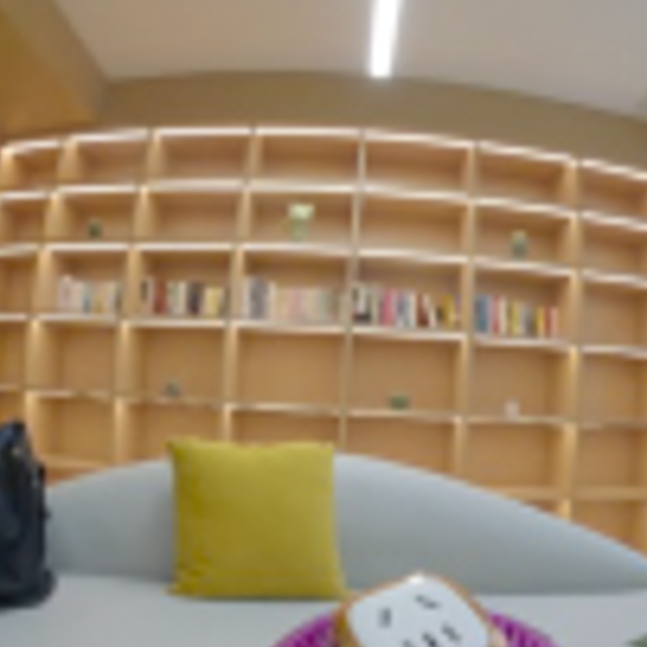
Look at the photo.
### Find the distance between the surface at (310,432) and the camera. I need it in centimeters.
roughly 266.4cm

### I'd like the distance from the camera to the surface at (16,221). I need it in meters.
roughly 2.932m

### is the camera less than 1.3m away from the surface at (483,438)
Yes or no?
no

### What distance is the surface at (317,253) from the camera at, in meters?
roughly 2.735m

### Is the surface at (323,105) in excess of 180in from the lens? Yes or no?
no

